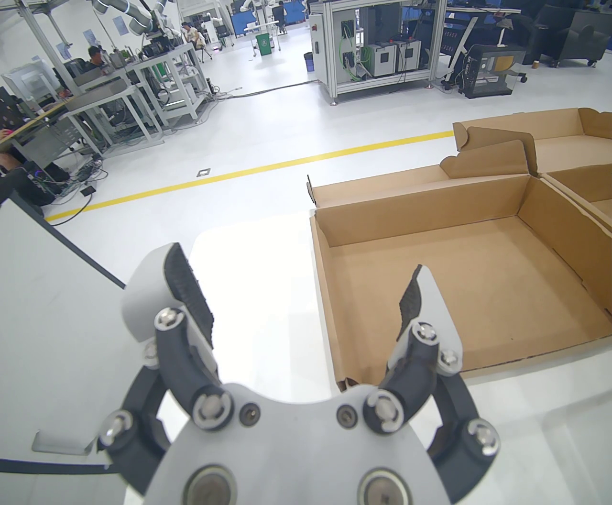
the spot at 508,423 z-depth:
0.2 m.
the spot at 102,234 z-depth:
1.8 m.
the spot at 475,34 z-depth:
2.1 m.
